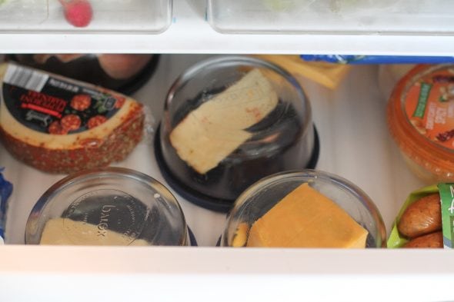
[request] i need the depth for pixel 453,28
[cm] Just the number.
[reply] 62.8
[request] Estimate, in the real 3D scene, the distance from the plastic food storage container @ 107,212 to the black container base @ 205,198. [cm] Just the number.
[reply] 8.0
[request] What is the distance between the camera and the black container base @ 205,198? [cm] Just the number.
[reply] 75.4
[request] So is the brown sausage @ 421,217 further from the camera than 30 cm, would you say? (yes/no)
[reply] Yes
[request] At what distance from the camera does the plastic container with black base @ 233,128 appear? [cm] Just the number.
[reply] 76.3
